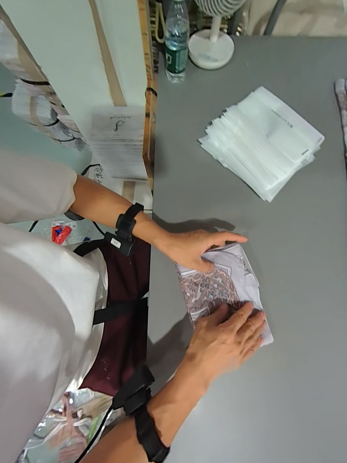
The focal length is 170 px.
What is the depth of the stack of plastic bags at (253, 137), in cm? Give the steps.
Endpoints: (225, 109), (298, 171)
Actual size: about 25.1 cm
Size in pixels = sqrt((298 - 225)^2 + (171 - 109)^2) = 96 px
Distance from the camera = focal length * actual size / size in pixels = 170 * 25.1 / 96 = 44.4 cm
